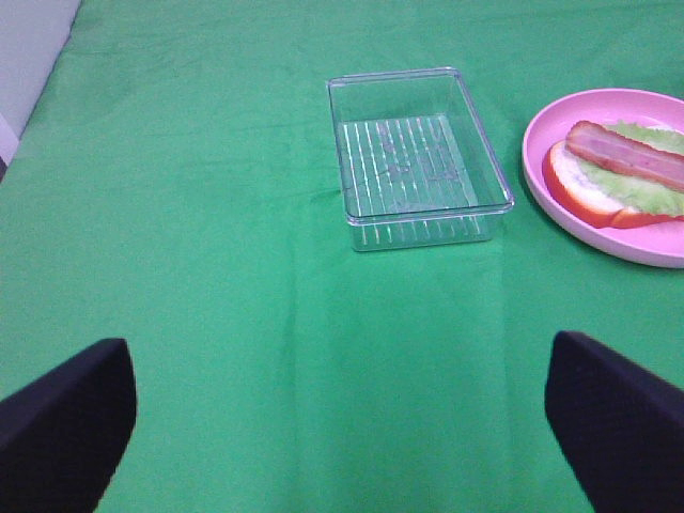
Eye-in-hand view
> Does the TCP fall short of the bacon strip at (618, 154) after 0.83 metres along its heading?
No
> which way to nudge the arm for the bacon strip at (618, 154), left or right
Right
